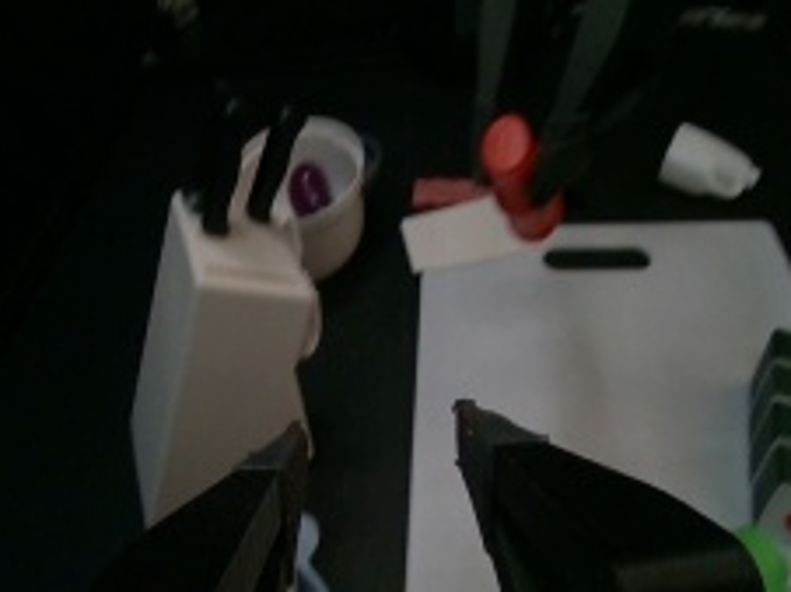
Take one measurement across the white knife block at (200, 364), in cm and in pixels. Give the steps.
True size: about 8.7 cm
Opposite edges: (145, 356), (294, 380)
Apparent size = sqrt((294 - 145)^2 + (380 - 356)^2) = 151 px
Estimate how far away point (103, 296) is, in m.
0.453
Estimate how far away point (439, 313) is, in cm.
40.0
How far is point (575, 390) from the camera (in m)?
0.353
